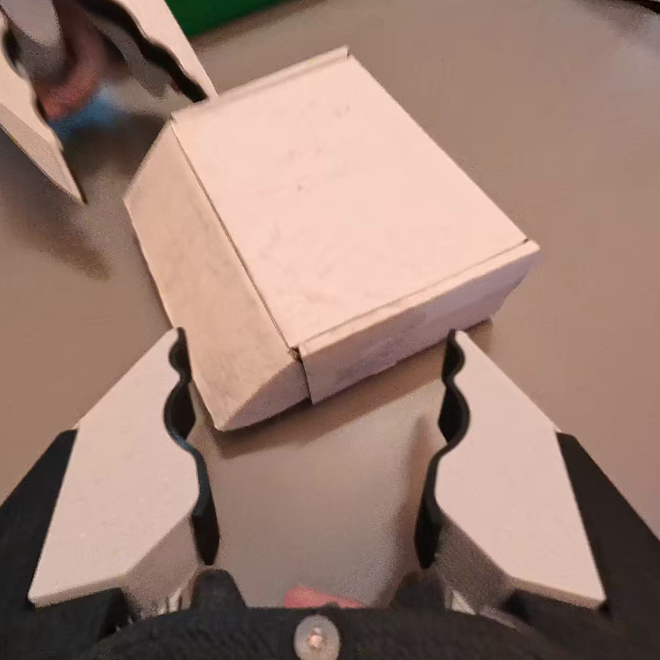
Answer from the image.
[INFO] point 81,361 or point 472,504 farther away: point 81,361
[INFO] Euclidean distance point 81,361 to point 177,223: 9 cm
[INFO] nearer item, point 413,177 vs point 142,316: point 413,177
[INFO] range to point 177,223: 20 cm
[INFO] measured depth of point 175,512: 7 cm
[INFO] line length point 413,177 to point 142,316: 16 cm
